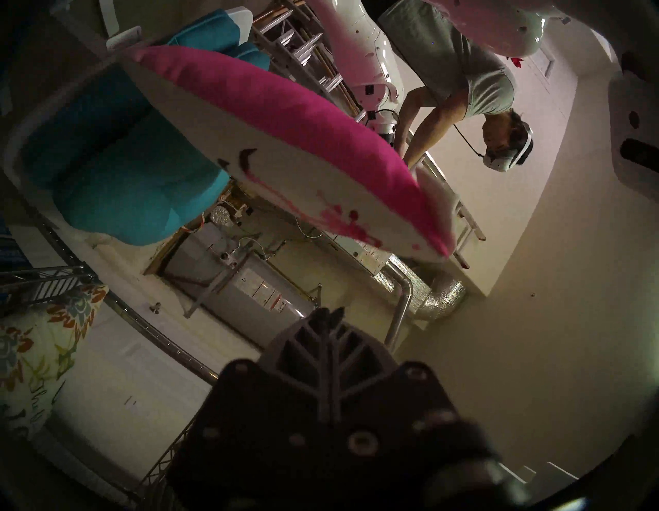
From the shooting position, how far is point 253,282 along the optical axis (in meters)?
2.057

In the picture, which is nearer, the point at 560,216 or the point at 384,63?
the point at 384,63

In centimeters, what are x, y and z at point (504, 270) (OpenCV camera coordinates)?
(185.7, 22.2, 242.8)

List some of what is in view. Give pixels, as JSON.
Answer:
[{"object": "cushion", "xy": [285, 107]}, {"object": "person", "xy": [474, 81]}]

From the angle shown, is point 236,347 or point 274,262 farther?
point 274,262

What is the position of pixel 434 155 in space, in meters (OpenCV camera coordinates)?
(0.975, -0.844, 2.179)

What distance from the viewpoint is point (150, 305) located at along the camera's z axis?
1557 mm

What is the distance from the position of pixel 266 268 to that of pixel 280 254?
434mm

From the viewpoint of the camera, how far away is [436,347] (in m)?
2.482

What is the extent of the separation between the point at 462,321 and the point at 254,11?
3221 mm

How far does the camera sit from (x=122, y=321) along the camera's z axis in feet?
3.863

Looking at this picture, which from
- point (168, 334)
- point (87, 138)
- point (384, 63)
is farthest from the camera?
point (168, 334)

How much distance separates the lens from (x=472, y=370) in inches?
77.58

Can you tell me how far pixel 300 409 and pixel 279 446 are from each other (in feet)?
0.038

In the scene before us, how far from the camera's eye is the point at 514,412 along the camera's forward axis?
1439 millimetres

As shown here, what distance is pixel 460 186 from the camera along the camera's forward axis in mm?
2265

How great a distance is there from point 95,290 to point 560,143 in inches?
170.68

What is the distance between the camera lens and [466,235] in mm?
2310
